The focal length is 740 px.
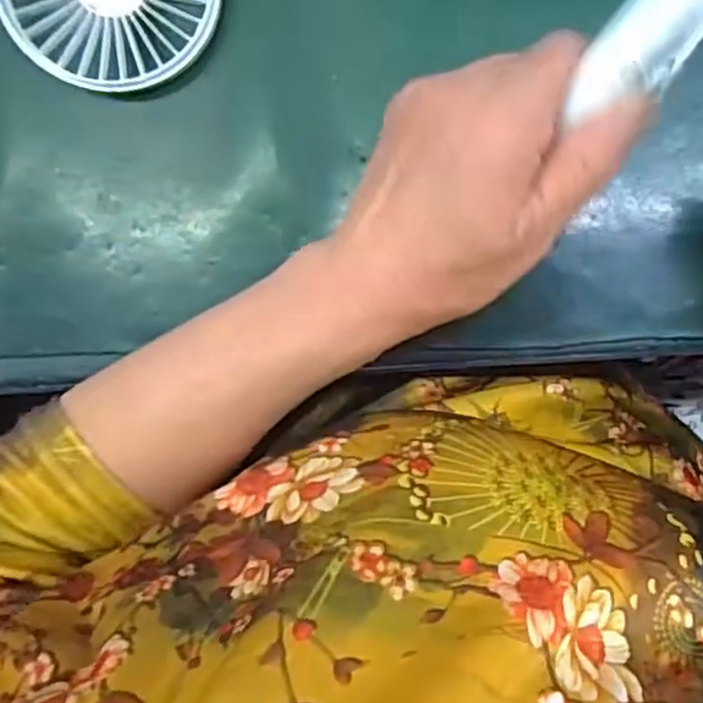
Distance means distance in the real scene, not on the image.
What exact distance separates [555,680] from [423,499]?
6.0 cm

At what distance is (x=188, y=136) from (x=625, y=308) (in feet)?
0.657

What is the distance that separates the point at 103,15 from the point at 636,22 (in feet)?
0.720

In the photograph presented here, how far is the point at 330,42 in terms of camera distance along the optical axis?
1.009ft

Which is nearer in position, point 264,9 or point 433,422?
point 433,422

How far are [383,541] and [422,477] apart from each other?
0.030 metres

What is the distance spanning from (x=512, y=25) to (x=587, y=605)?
235mm

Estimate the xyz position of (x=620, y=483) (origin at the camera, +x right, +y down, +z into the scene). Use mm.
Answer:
(93, 45, 243)

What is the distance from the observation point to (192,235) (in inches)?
13.03

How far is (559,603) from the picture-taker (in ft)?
0.614

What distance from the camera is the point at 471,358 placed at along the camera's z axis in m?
0.323

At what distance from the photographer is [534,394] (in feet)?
1.086

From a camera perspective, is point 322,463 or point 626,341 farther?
point 626,341

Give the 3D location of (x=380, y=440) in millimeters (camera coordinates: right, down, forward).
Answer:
(11, 29, 243)

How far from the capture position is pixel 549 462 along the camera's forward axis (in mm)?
240

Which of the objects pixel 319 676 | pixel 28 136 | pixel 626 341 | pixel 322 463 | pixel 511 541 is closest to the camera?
pixel 319 676

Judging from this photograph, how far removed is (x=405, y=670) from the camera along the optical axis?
17.2 centimetres

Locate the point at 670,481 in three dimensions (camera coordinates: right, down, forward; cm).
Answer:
(14.6, 5.9, 31.8)

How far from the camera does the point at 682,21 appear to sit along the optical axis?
0.702 ft

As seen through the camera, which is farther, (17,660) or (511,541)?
(511,541)

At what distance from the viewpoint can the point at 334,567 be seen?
0.188 metres

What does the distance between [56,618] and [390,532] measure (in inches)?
3.42

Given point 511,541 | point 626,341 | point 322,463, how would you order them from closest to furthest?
point 511,541
point 322,463
point 626,341
